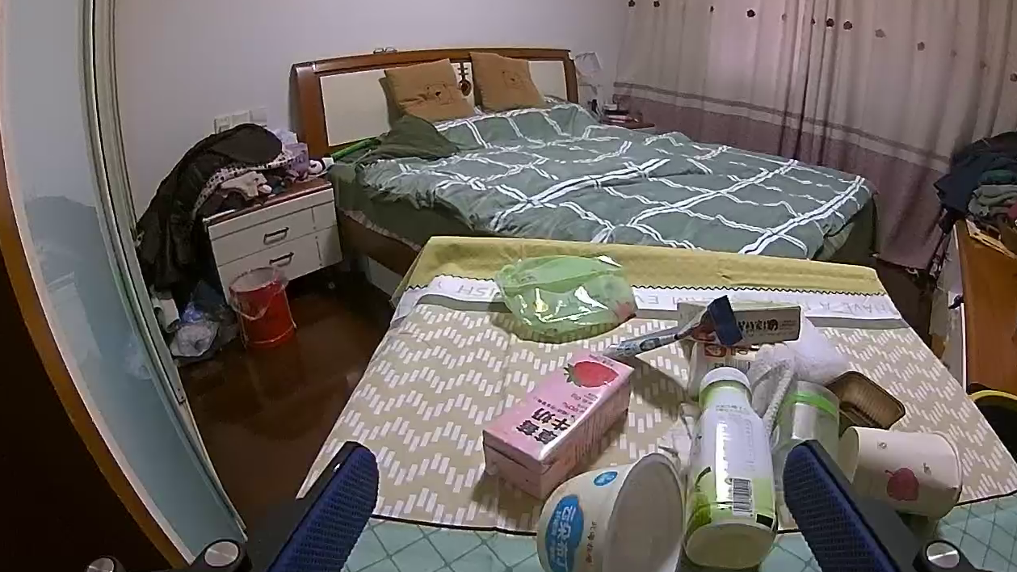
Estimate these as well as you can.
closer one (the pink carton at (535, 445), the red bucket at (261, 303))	pink carton
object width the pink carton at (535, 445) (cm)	6
